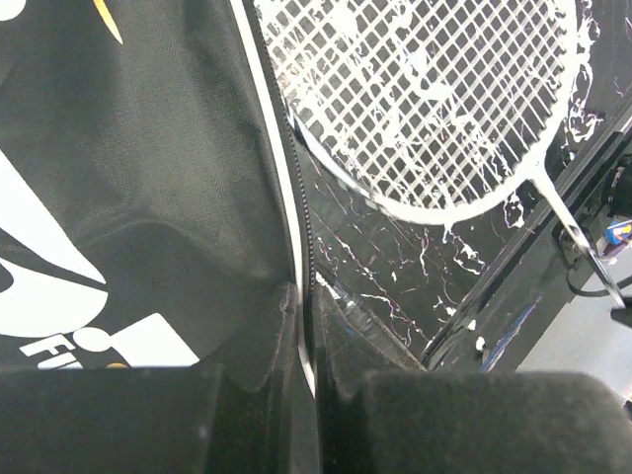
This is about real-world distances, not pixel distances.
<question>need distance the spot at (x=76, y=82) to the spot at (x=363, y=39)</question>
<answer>15.9 centimetres.</answer>
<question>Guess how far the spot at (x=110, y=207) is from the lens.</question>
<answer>20.7 centimetres.</answer>
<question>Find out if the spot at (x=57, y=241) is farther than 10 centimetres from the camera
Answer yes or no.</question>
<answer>Yes.</answer>
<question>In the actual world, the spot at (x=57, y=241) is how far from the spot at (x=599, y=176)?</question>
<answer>48.0 centimetres.</answer>
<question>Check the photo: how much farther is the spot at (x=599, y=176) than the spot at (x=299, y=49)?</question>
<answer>20.1 centimetres.</answer>
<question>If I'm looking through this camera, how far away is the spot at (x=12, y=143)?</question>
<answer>18.0 centimetres.</answer>
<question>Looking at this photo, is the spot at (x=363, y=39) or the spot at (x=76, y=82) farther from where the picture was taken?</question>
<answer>The spot at (x=363, y=39).</answer>
